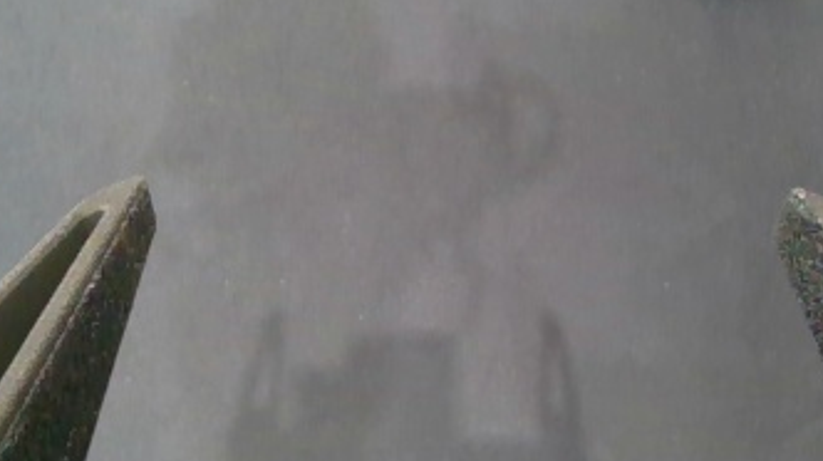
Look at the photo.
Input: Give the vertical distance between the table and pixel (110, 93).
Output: 0.000 m
